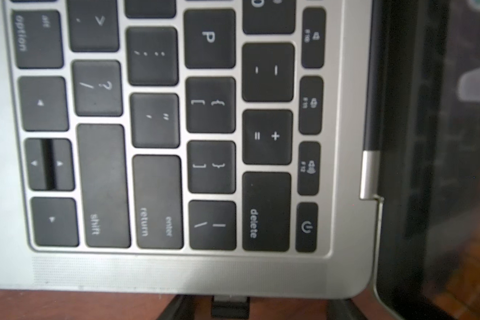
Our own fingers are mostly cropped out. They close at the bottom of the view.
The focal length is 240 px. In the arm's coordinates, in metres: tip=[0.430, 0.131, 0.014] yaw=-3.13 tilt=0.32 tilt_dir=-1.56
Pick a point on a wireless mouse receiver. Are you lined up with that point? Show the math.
Wireless mouse receiver: pixel (230, 307)
Going straight down, the gripper lands at: (262, 305)
Error right in the image ≈ -0.011 m
Error up in the image ≈ 0.005 m
Image right, in the arm's axes = (cos(yaw), sin(yaw)) = (cos(-3.13), sin(-3.13)) = (-1.000, -0.012)
Image up, in the arm's axes = (-sin(yaw), cos(yaw)) = (0.012, -1.000)
Move = error right × image right + error up × image up = -0.011 × (-1.000, -0.012) + 0.005 × (0.012, -1.000) = (0.011, -0.005) m
Target = tip + move = (0.430, 0.131) + (0.011, -0.005) = (0.441, 0.126) m
Distance to move = √(0.011² + (-0.005)²) = 0.012 m
Lined up (within 0.02 m)? 0.012 < 0.02, so yes
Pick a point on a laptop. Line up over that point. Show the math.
Laptop: pixel (188, 271)
Going straight down, the gripper lands at: (262, 305)
Error right in the image ≈ -0.025 m
Error up in the image ≈ 0.020 m
Image right, in the arm's axes = (cos(yaw), sin(yaw)) = (cos(-3.13), sin(-3.13)) = (-1.000, -0.012)
Image up, in the arm's axes = (-sin(yaw), cos(yaw)) = (0.012, -1.000)
Move = error right × image right + error up × image up = -0.025 × (-1.000, -0.012) + 0.020 × (0.012, -1.000) = (0.025, -0.020) m
Target = tip + move = (0.430, 0.131) + (0.025, -0.020) = (0.455, 0.111) m
Distance to move = √(0.025² + (-0.020)²) = 0.032 m
Lined up before moving (within 0.02 m)? 0.032 ≥ 0.02, so no
